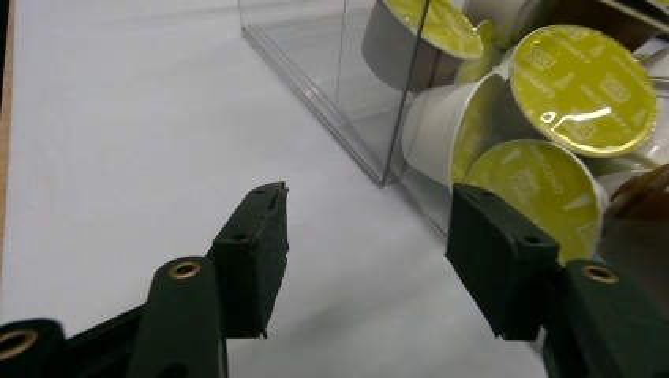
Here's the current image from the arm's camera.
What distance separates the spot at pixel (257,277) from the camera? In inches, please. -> Maybe 2.8 inches.
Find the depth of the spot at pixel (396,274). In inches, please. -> That's 5.6 inches.
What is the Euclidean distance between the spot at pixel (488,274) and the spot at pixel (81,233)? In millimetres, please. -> They're about 156 millimetres apart.
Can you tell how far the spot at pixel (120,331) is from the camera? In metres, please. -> It's roughly 0.061 metres from the lens.
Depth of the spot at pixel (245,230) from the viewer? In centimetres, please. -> Roughly 7.3 centimetres from the viewpoint.
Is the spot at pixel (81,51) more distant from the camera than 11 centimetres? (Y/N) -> Y.
